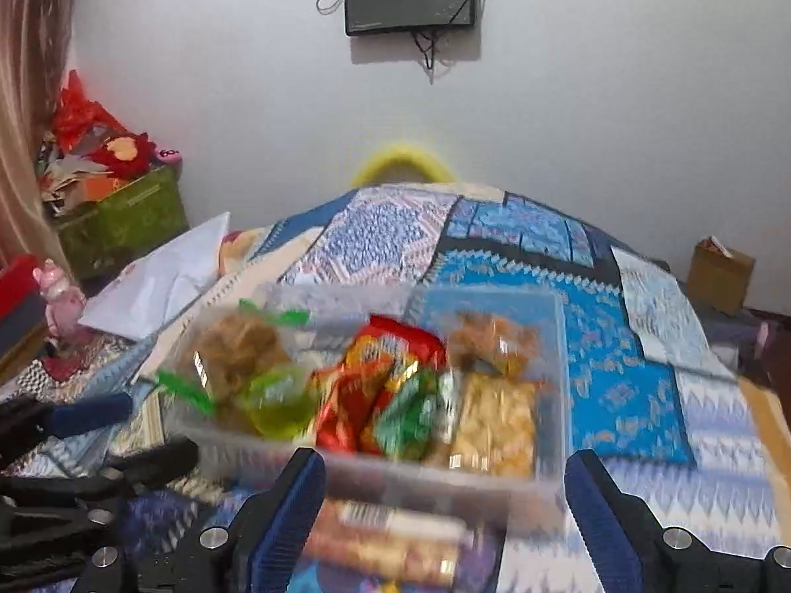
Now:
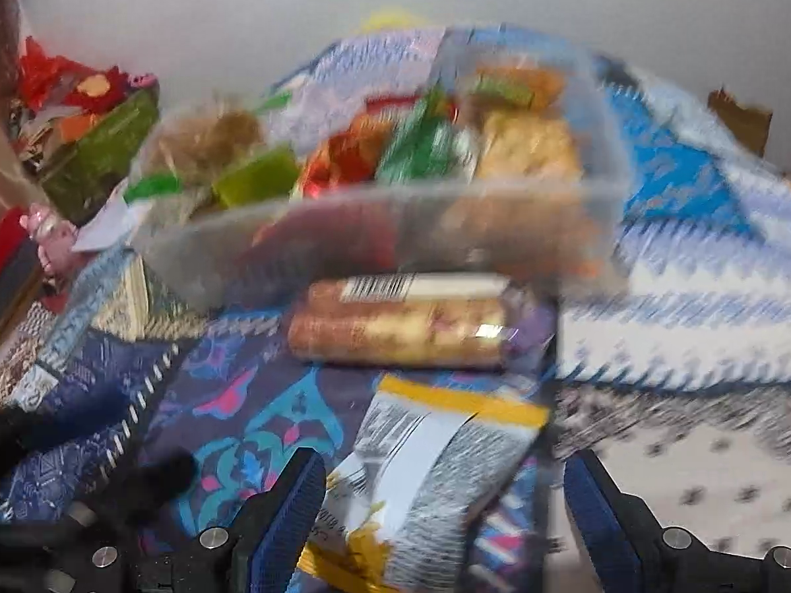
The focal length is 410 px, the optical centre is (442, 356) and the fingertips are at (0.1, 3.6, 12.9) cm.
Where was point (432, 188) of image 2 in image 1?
[415, 473]
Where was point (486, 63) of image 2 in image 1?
[472, 327]
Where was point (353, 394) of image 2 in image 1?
[345, 591]
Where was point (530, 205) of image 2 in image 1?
[486, 492]
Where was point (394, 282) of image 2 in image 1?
[381, 513]
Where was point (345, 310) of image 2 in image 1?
[343, 532]
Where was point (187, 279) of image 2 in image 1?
[206, 454]
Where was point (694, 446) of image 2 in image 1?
out of view
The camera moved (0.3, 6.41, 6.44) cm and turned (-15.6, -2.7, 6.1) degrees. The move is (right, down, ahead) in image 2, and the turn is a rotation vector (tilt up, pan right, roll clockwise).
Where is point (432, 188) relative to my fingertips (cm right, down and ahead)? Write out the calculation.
In image 1: (415, 473)
Lens distortion: too large to triangulate
Depth ≈ 14.1 cm
Right of the camera ≈ -0.4 cm
Down from the camera ≈ -6.1 cm
From the fingertips = (right, down, depth) − fingertips = (-0.4, -6.1, 14.1) − (0.1, 3.6, 12.9) = (-0.5, -9.7, 1.2) cm
Is that point where the fingertips would close? no
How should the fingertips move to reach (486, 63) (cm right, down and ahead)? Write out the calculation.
In image 1: (472, 327)
Lens distortion: too large to triangulate
Depth ≈ 17.4 cm
Right of the camera ≈ 2.3 cm
Down from the camera ≈ -15.4 cm
From the fingertips = (right, down, depth) − fingertips = (2.3, -15.4, 17.4) − (0.1, 3.6, 12.9) = (2.2, -19.0, 4.5) cm
Is that point where the fingertips would close? no
